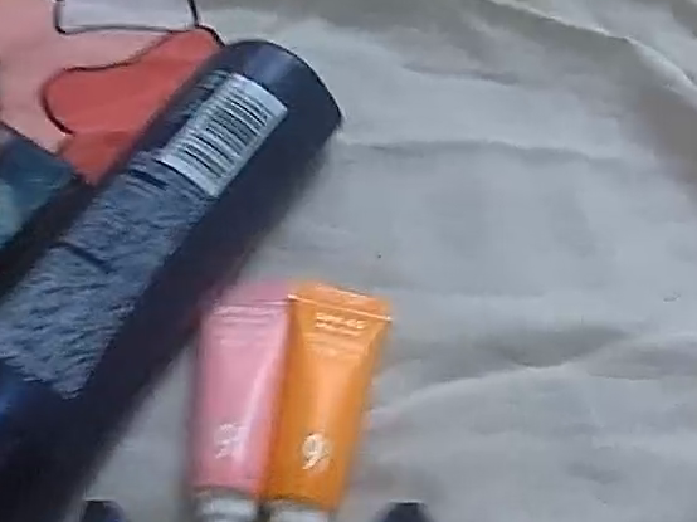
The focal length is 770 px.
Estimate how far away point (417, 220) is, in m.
0.19
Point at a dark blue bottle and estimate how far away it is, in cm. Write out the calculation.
Pixel: (110, 292)
Endpoints: (67, 230), (191, 336)
Span in pixels = √((191 − 67)² + (336 − 230)²) = 163 px
True span ≈ 3.6 cm
Distance = focal length × true span ÷ span in pixels = 770 × 3.6 ÷ 163 = 17.0 cm
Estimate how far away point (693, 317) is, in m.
0.17
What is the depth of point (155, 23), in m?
0.23
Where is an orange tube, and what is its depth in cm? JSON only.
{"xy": [323, 405], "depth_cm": 16.6}
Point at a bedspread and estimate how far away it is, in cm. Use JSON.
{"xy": [625, 254], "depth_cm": 18.5}
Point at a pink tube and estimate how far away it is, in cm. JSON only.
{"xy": [235, 418], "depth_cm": 16.6}
